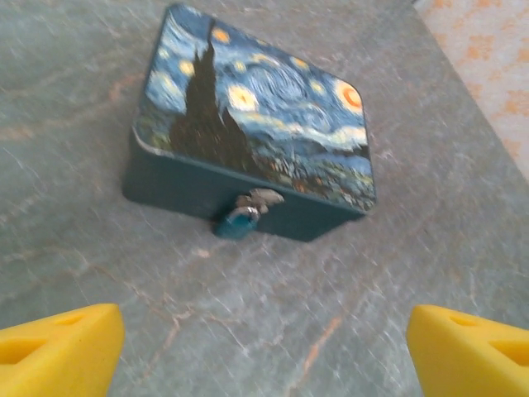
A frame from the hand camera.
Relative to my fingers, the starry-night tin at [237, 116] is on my left.
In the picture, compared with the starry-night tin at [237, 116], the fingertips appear lower.
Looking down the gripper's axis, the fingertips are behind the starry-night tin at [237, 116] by 0.14 metres.
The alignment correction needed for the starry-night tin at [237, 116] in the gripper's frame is 0.02 metres left and 0.03 metres up.
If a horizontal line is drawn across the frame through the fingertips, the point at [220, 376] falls below it.
